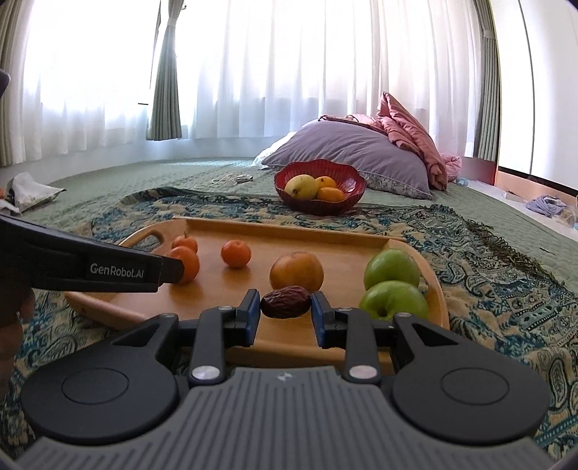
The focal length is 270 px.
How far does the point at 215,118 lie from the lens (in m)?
1.686

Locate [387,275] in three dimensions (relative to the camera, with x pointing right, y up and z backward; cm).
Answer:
(9.3, -4.2, -23.5)

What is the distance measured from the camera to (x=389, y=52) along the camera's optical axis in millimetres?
1355

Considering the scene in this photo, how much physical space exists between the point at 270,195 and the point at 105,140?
1.167 m

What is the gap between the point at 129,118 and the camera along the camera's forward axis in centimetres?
137.1

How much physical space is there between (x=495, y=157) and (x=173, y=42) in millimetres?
2259

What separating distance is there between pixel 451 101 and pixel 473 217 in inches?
48.18

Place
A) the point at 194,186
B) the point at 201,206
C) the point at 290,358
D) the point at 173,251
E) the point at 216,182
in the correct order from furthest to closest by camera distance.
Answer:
the point at 216,182 > the point at 194,186 > the point at 201,206 > the point at 173,251 > the point at 290,358

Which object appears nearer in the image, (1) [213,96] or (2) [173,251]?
(2) [173,251]

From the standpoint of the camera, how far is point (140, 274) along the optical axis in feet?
0.379

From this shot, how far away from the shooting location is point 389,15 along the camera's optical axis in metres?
1.264

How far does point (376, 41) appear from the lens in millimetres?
1335

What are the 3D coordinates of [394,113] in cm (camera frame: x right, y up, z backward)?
(49.7, 53.2, -108.1)

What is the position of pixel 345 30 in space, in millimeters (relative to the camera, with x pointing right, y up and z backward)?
(386, 1287, -1359)

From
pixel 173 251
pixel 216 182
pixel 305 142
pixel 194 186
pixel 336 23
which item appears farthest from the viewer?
pixel 336 23

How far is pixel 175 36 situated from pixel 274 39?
689mm

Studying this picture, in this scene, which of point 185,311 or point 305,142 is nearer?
point 185,311

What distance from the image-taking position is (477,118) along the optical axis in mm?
1352

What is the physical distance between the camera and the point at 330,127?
3.519ft

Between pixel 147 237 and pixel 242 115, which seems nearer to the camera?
pixel 147 237

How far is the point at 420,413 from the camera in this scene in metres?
0.040

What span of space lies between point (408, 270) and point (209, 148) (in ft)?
5.806

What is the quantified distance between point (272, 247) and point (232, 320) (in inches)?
11.06
